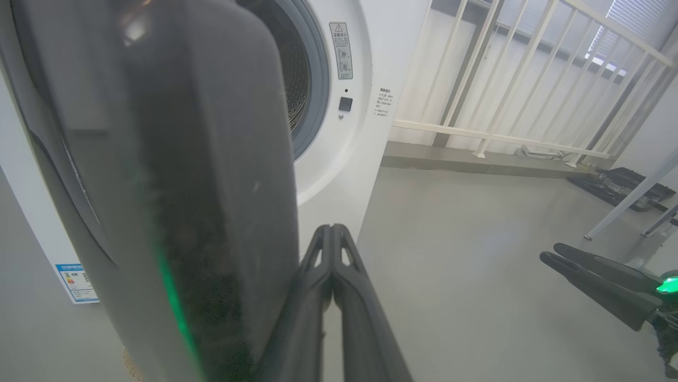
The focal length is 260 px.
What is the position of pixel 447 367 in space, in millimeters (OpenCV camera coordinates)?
(230, 383, 540)

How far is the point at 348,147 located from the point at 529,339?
661 millimetres

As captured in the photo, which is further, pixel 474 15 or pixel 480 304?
pixel 474 15

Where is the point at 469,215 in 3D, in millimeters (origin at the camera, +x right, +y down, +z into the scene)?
(572, 134, 1143)

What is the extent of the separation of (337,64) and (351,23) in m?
0.060

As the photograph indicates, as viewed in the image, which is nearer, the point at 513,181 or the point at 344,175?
the point at 344,175

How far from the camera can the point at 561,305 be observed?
0.759 m

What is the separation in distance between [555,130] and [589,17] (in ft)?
2.190

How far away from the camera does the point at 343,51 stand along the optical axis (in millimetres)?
402

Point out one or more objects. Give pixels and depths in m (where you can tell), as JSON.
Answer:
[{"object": "white railing", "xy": [503, 79], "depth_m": 1.411}, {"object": "slanted white leg", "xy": [630, 201]}]

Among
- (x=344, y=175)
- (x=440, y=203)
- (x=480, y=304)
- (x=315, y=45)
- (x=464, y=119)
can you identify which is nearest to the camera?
(x=315, y=45)

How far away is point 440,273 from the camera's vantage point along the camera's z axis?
2.579 feet

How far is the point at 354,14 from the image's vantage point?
0.373 m

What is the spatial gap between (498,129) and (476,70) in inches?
16.08

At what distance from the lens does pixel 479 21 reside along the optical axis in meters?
1.268

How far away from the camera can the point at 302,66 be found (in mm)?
404

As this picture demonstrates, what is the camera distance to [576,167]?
185.0 cm

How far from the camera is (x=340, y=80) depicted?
0.425m
